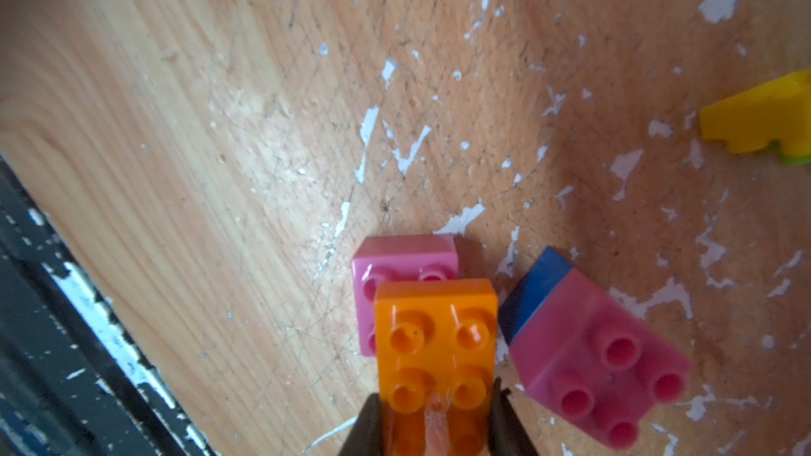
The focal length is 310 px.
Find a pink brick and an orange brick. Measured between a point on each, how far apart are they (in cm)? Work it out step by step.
Pink brick: pixel (593, 363), depth: about 7.6 cm
Orange brick: pixel (435, 318), depth: about 7.9 cm
Offset in the image plane: about 4.0 cm
Depth offset = 7.9 - 7.6 = 0.3 cm
Straight-line distance = sqrt(offset in the image plane^2 + depth offset^2) = sqrt(4.0^2 + 0.3^2) = 4.0 cm
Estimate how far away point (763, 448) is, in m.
0.136
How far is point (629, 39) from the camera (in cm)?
9.6
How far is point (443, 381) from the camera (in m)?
0.082
